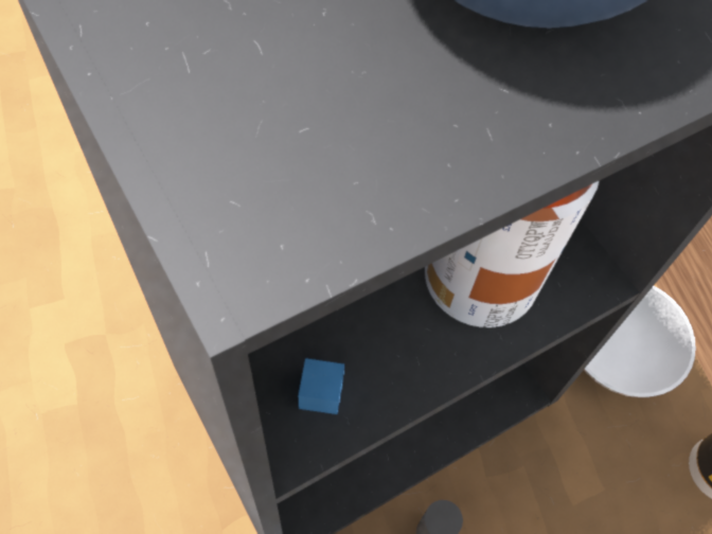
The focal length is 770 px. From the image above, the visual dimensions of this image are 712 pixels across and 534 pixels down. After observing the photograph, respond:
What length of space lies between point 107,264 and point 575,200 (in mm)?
492

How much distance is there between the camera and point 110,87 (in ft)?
0.873

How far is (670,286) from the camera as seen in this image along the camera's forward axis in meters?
1.525

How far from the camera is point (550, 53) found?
28.5 centimetres

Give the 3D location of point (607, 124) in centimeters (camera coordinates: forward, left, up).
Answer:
(27.0, -9.0, 5.1)

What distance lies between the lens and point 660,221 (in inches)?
16.99

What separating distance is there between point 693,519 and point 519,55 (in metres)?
0.501

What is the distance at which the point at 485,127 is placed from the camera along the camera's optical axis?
0.266 metres

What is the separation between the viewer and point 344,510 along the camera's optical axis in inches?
24.01

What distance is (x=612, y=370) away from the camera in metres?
0.685

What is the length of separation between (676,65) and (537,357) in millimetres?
394

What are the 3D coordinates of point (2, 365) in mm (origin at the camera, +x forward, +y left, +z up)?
(667, 298, -83)

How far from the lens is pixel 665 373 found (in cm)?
67.8

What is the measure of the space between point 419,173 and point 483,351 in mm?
221

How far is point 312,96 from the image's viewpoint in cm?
26.9

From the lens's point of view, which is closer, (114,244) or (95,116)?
(95,116)

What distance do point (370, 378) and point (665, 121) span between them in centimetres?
23.0

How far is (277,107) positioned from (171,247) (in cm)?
6.4

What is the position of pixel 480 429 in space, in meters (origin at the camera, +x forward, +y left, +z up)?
(0.646, -0.105, -0.138)
